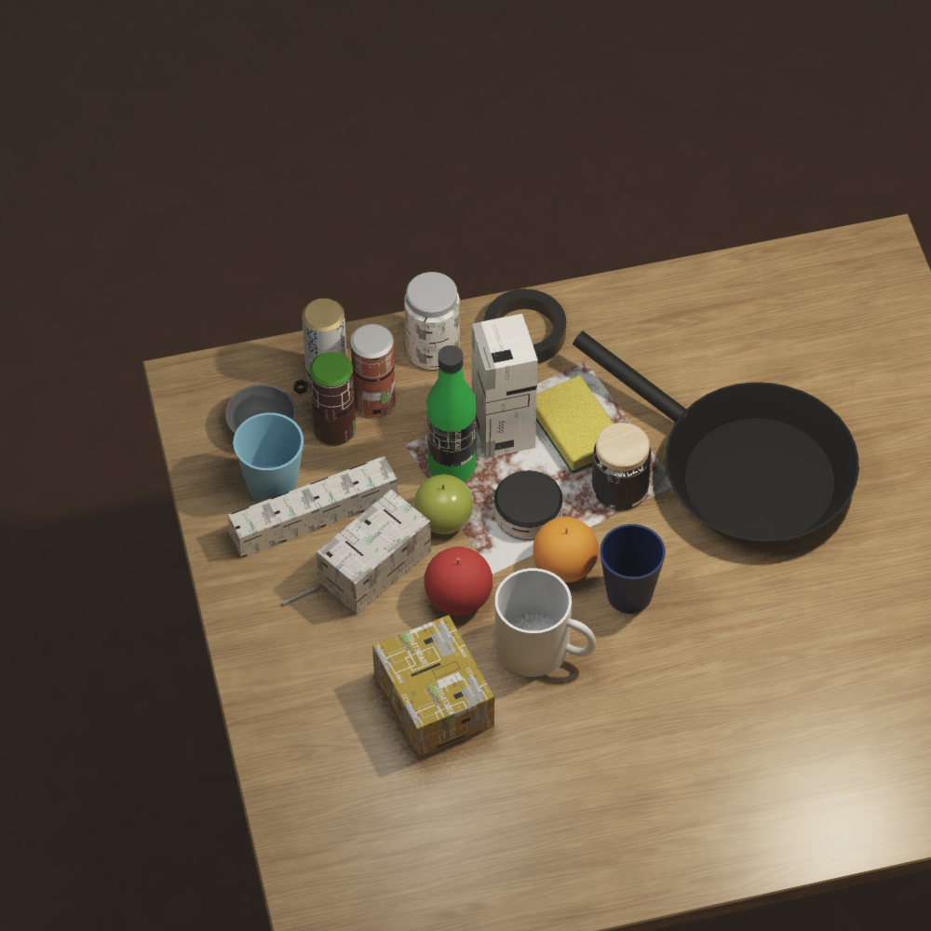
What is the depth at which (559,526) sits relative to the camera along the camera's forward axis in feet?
12.821

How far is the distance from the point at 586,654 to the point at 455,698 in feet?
0.584

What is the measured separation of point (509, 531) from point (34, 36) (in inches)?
77.99

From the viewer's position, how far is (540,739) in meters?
3.823

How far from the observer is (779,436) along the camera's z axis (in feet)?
13.339

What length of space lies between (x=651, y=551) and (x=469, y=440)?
0.874 feet

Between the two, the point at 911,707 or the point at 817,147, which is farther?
the point at 817,147

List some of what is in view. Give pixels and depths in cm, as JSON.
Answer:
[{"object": "bottle", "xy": [452, 419], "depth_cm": 391.5}, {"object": "cup", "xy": [269, 454], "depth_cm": 402.8}]

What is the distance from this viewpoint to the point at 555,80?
5.529 metres

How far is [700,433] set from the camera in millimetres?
4060

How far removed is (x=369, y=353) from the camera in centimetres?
398.0

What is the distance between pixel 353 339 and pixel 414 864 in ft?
2.215

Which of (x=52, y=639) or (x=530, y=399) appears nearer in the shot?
(x=530, y=399)

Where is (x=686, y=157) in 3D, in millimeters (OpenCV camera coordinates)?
(372, -517, 5430)

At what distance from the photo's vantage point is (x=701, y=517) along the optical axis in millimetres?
3981

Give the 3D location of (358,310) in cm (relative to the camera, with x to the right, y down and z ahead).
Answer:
(-17.3, -25.2, 525.0)

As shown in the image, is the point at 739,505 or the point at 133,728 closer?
the point at 739,505

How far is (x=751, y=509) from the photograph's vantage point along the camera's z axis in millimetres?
4003
